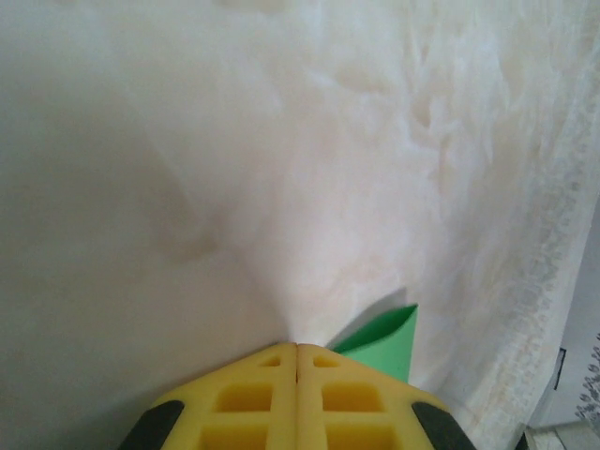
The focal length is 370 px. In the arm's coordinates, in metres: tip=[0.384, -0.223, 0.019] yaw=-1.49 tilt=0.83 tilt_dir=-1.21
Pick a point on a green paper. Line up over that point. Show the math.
Green paper: at (382, 342)
Where the gripper would land: (289, 358)
Error right in the image ≈ 0.035 m
Error up in the image ≈ -0.008 m (measured parallel to the ground, though from here the point appears above the landing spot)
Image right, in the arm's axes = (cos(yaw), sin(yaw)) = (cos(-1.49), sin(-1.49)) = (0.081, -0.997)
Image up, in the arm's axes = (-sin(yaw), cos(yaw)) = (0.997, 0.081)
Move = error right · image right + error up · image up = 0.035 · (0.081, -0.997) + (-0.008) · (0.997, 0.081) = (-0.005, -0.036) m
New position = tip + move = (0.384, -0.223) + (-0.005, -0.036) = (0.379, -0.259) m
Length of the move = √((-0.005)² + (-0.036)²) = 0.036 m
Lined up before the move (within 0.02 m)? 0.036 ≥ 0.02, so no
